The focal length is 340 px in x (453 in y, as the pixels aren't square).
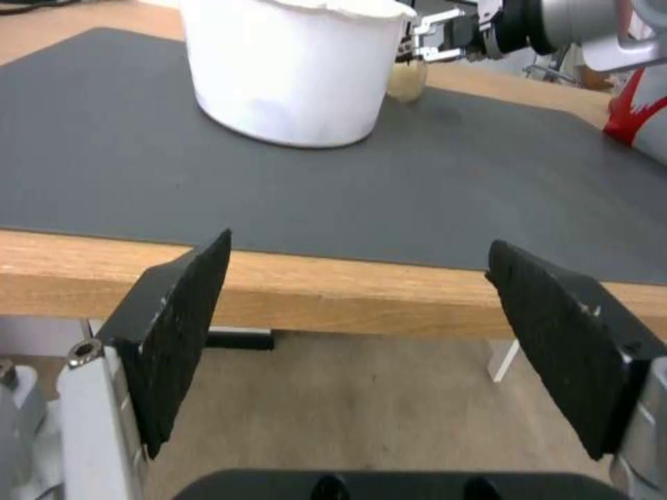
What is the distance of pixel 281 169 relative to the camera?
277 mm

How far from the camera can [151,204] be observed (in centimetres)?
21.7

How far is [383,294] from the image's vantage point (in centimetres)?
20.3

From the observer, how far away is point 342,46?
0.268 meters

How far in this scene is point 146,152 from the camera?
0.848ft

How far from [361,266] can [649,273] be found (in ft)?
0.792

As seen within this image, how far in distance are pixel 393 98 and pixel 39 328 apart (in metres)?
1.113

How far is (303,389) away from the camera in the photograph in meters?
1.086

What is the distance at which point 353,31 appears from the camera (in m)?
0.265

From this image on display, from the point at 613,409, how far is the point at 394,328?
0.137 m

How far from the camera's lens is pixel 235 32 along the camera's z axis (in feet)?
0.837

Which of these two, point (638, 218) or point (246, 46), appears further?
point (638, 218)

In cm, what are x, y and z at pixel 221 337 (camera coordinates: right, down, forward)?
(-37.6, 21.6, 114.0)

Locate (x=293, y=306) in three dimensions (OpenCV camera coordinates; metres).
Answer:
(-0.023, 0.023, 0.194)

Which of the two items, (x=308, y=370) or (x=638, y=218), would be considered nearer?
(x=638, y=218)

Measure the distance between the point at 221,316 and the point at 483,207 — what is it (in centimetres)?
23.0

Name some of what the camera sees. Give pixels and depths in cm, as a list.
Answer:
- mat [208,173]: 25.4 cm

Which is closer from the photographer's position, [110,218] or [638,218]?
[110,218]
